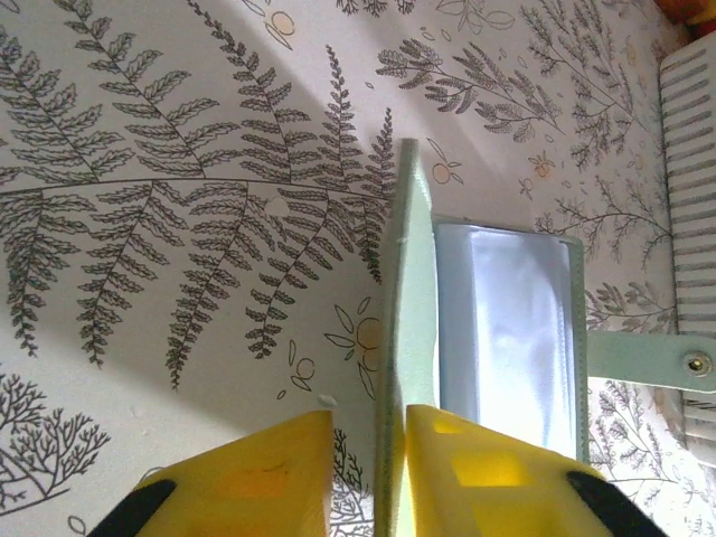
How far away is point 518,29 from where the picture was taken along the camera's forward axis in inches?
7.86

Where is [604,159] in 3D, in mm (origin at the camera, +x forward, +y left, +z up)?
(230, -129, 58)

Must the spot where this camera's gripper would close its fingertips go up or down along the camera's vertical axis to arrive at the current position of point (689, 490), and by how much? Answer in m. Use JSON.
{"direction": "down", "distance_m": 0.091}

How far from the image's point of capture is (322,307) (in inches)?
5.15

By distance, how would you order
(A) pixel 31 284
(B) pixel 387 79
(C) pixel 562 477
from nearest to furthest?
(C) pixel 562 477 < (A) pixel 31 284 < (B) pixel 387 79

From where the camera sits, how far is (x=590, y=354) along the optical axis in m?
0.181

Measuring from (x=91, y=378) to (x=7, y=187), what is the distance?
45 mm

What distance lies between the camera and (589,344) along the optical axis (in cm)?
18.2

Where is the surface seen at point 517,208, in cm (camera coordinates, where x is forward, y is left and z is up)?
(18.5, -6.6, 2.6)

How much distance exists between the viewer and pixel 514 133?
0.190 metres

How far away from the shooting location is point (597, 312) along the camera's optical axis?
21.2 centimetres

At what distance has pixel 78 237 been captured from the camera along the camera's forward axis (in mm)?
99

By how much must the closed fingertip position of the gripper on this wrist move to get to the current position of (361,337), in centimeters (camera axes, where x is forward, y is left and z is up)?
(4.3, 0.2, 1.3)

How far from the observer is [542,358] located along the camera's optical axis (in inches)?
6.60

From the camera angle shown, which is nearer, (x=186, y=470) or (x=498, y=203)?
(x=186, y=470)

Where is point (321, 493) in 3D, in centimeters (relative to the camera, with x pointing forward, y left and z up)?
(6.5, 0.6, -3.4)

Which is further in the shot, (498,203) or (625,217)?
(625,217)

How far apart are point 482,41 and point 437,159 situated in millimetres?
64

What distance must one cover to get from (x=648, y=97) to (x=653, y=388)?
0.174m

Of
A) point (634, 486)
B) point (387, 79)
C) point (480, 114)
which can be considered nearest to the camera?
point (387, 79)

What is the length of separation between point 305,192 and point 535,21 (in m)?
0.159

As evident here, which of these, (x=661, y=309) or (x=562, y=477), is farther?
(x=661, y=309)

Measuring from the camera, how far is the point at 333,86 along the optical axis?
0.141 metres

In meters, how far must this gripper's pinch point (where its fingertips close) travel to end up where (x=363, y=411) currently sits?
0.042

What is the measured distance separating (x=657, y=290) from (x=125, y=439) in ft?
0.883

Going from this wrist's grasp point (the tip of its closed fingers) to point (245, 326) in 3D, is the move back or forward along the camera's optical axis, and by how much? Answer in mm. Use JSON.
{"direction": "forward", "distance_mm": 24}
